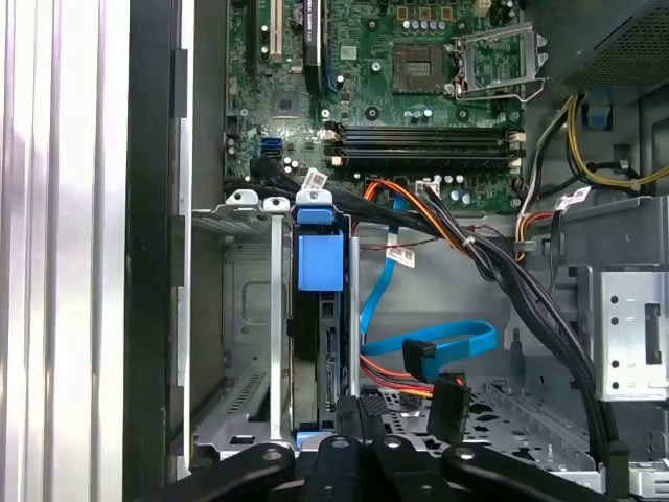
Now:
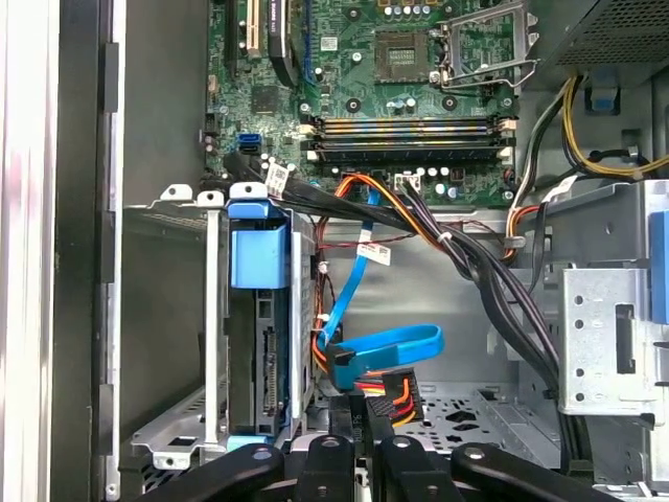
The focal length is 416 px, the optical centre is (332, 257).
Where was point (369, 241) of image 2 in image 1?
[396, 244]
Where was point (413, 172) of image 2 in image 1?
[431, 179]
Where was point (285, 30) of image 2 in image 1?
[321, 40]
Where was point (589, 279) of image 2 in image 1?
[622, 282]
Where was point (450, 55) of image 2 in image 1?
[463, 70]
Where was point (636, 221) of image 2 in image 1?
[658, 230]
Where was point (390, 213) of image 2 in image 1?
[417, 218]
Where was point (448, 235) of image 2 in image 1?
[472, 240]
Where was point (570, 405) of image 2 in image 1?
[607, 392]
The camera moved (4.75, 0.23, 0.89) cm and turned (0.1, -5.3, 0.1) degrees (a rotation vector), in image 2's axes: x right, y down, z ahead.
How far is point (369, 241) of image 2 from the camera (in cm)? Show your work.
In image 1: (396, 244)
Lens distortion: small
With the camera's turn undone = (396, 244) rotated by (-0.1, 5.3, -0.1) degrees = (436, 244)
Parallax in x = 436 - 369 = 67 px
Pixels from centre = 436 - 332 = 104 px
Depth = (focal length * move right - pixels from centre * move ahead) / parallax = (416 * 4.75 - 104 * 0.89) / 67 = (1976 - 92.56) / 67 = 1883.44 / 67 = 28.1 cm
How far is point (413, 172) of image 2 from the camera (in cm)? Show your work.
In image 1: (431, 179)
Lens distortion: small
With the camera's turn undone = (431, 179) rotated by (-0.1, 5.3, -0.1) degrees = (473, 177)
Parallax in x = 473 - 413 = 60 px
Pixels from centre = 473 - 332 = 141 px
Depth = (focal length * move right - pixels from centre * move ahead) / parallax = (416 * 4.75 - 141 * 0.89) / 60 = (1976 - 125.49) / 60 = 1850.51 / 60 = 30.8 cm
